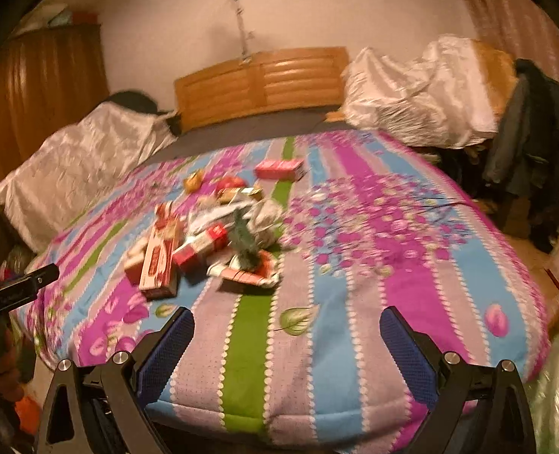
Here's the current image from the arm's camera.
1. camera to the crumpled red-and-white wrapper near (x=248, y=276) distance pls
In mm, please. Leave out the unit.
287
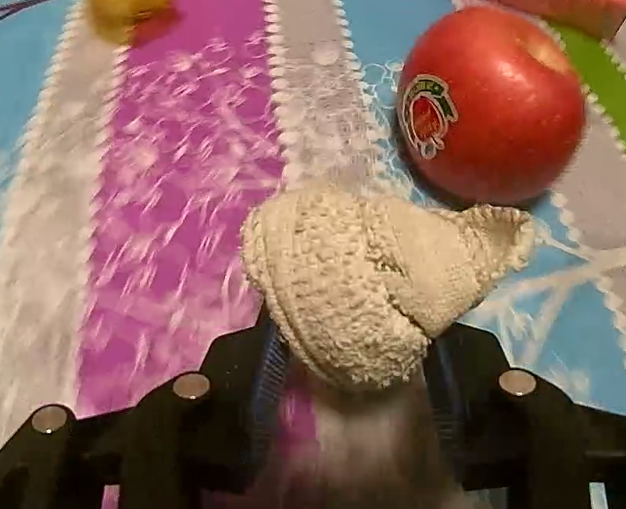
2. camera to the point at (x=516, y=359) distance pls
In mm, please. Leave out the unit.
150
